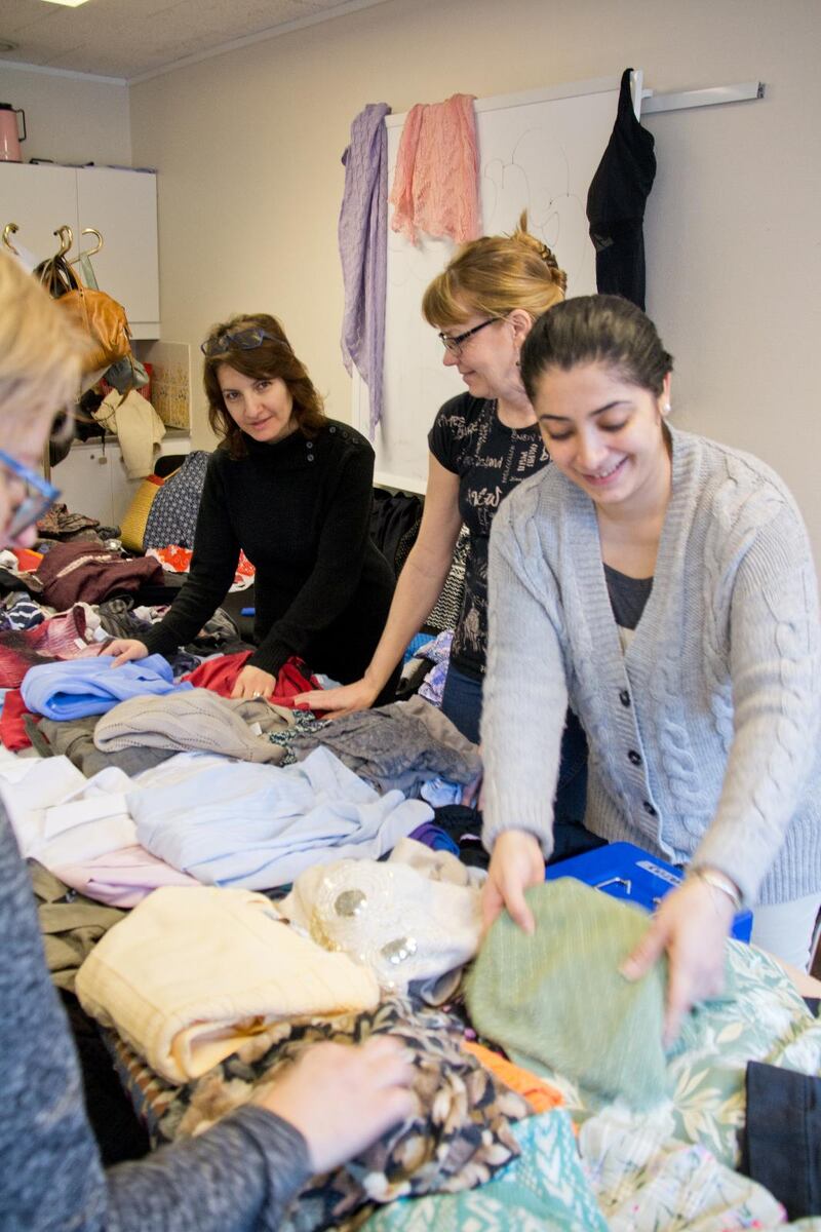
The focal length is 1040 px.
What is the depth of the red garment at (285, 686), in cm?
221.7
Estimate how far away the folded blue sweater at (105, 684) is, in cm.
194.8
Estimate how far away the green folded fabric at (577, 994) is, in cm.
104.7
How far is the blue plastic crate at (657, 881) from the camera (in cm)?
137.4
